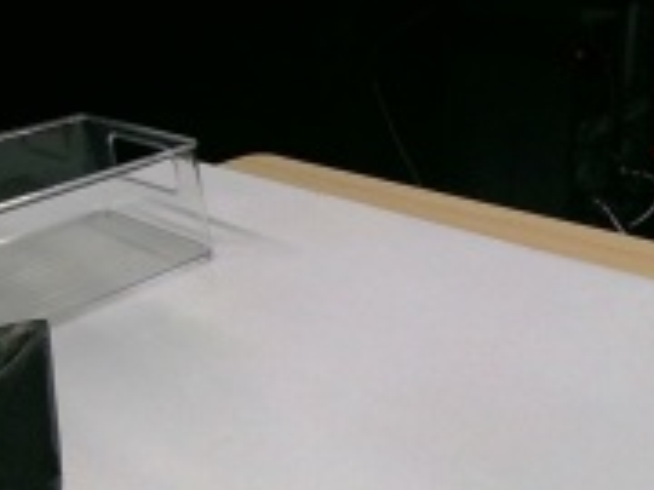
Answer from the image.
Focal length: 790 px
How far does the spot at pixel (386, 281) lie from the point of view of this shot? 472 mm
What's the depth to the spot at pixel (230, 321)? 445 mm
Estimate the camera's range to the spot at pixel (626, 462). 301 mm
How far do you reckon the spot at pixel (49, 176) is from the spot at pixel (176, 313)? 191 mm
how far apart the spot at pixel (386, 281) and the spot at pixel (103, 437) 191 mm
